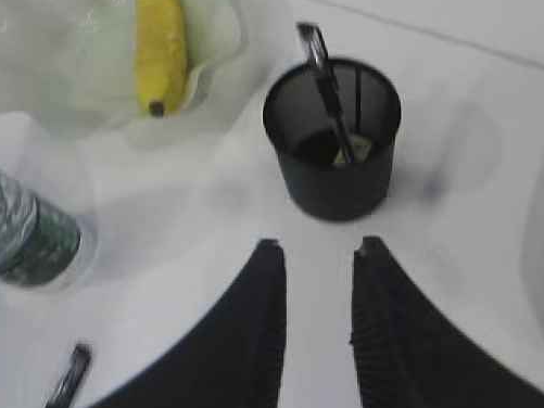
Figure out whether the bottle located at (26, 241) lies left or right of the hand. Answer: left
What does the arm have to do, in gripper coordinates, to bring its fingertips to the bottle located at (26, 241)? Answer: 174 mm left, 117 mm down, 178 mm forward
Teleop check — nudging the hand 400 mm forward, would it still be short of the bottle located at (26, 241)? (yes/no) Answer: no
